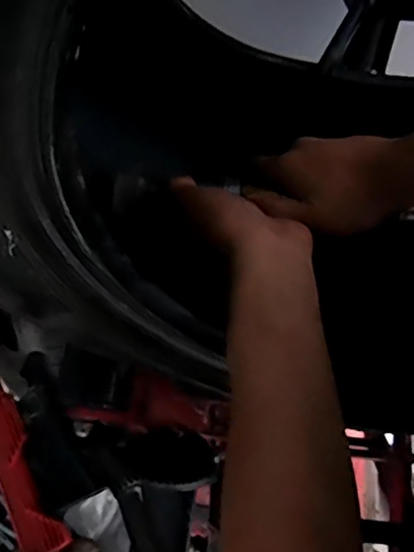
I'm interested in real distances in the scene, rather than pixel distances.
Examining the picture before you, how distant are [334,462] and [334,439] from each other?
0.043ft

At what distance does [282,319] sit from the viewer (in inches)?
14.93

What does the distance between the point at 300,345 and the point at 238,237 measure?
80mm

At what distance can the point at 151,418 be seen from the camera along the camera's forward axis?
569mm

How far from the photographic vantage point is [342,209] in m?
0.46

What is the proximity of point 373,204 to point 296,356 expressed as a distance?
146mm

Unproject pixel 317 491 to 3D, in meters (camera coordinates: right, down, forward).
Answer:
(0.063, 0.126, 0.352)

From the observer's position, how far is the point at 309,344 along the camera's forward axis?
1.253ft

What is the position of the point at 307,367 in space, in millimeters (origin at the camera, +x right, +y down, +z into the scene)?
(61, 57, 375)

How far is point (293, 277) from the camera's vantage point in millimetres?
392

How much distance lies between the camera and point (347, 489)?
14.60 inches

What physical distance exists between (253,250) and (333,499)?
0.16m

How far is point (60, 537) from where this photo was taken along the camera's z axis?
493 mm

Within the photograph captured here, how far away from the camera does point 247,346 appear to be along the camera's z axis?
0.38m

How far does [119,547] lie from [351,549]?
0.28m

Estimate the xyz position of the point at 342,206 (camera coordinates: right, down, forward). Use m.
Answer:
(0.096, -0.049, 0.453)

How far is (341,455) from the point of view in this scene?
1.216 feet

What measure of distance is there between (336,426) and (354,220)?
0.524ft
